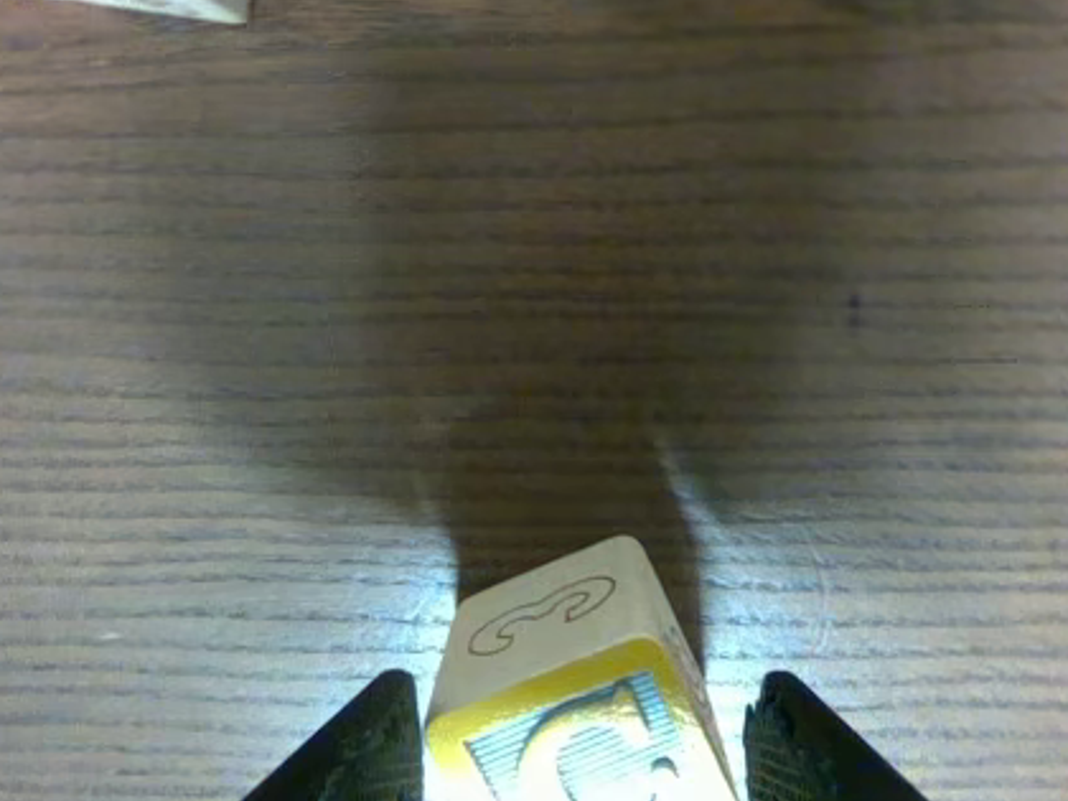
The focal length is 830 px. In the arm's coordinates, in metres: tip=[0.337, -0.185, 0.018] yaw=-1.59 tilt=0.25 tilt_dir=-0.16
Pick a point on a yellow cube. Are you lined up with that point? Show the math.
Yellow cube: pixel (568, 728)
Going straight down, the gripper lands at: (570, 721)
Gap right in the image: about -0.001 m
Gap up in the image: about 0.002 m
Image right, in the arm's axes = (cos(yaw), sin(yaw)) = (cos(-1.59), sin(-1.59)) = (-0.019, -1.000)
Image up, in the arm's axes = (-sin(yaw), cos(yaw)) = (1.000, -0.019)
Move = gap right * image right + gap up * image up = -0.001 * (-0.019, -1.000) + 0.002 * (1.000, -0.019) = (0.002, 0.001) m
New position = tip + move = (0.337, -0.185) + (0.002, 0.001) = (0.339, -0.184) m
Distance to move = sqrt(0.002^2 + 0.001^2) = 0.002 m
Lined up (within 0.02 m)? 0.002 < 0.02, so yes
